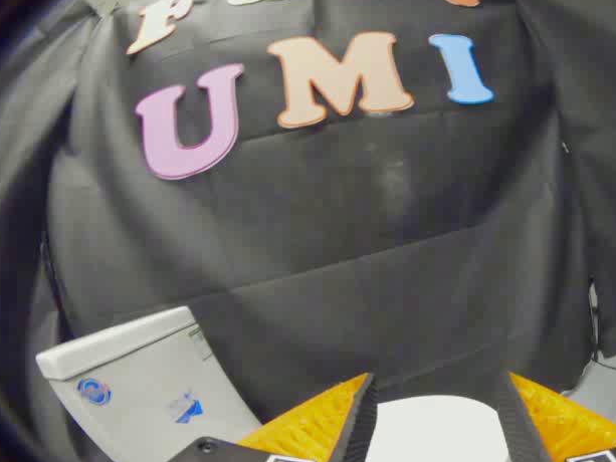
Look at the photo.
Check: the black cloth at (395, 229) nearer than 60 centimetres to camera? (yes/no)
no
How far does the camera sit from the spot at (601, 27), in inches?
It's about 19.7 inches away.
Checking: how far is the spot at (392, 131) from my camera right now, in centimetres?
About 77.9 centimetres from the camera.
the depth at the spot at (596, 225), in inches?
The camera is 27.5 inches from the spot at (596, 225).
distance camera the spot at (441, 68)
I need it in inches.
Around 31.0 inches.
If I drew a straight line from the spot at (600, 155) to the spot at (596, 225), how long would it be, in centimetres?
About 25.7 centimetres apart.
